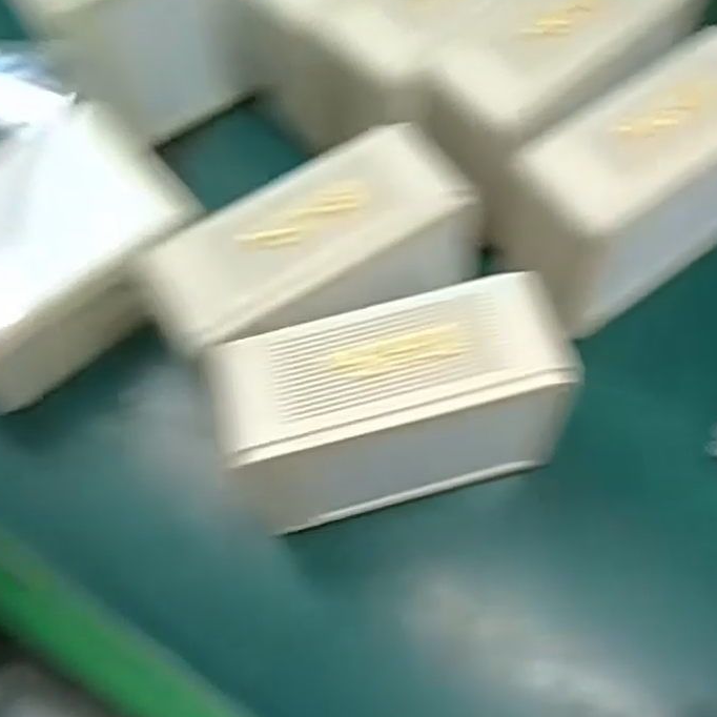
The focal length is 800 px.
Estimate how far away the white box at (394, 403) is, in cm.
36.6
